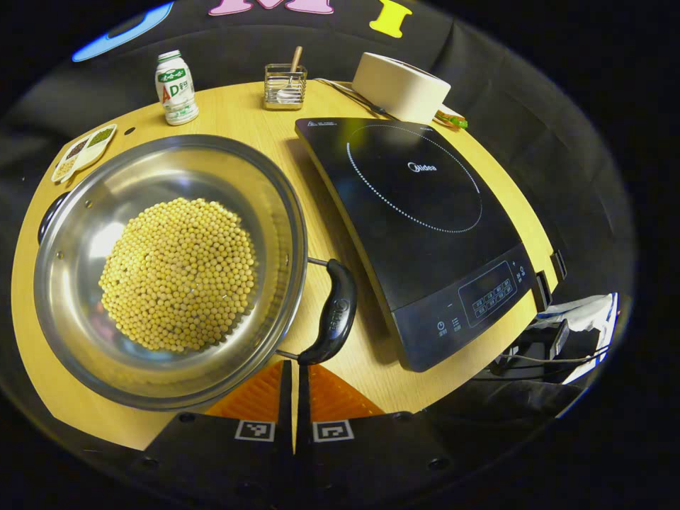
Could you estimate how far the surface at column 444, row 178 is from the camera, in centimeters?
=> I'd say 26.6 centimeters.
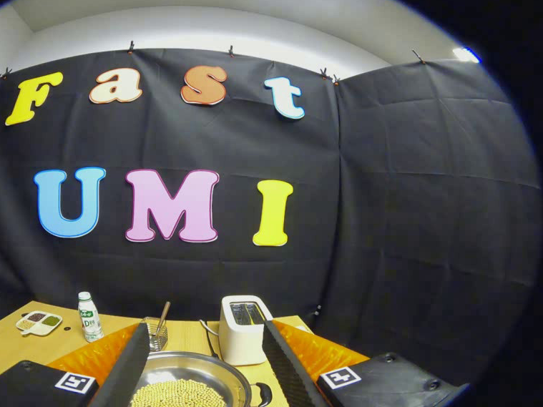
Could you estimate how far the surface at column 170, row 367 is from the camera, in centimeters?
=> I'd say 36.5 centimeters.
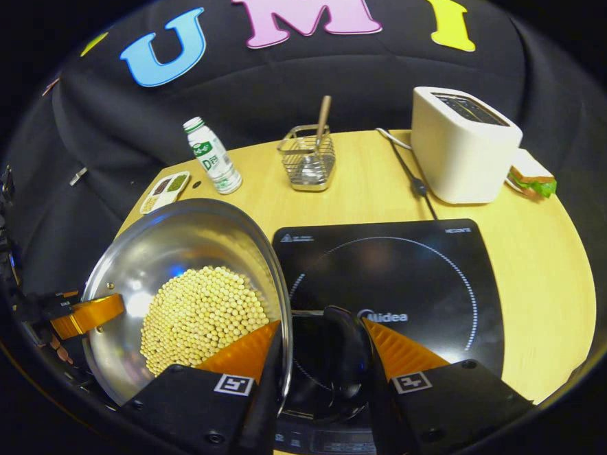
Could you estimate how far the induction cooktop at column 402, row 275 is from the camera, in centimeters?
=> I'd say 21.8 centimeters.
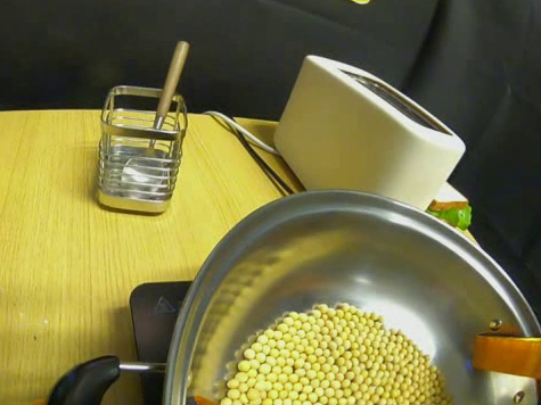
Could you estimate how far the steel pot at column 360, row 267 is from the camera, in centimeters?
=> I'd say 25.5 centimeters.
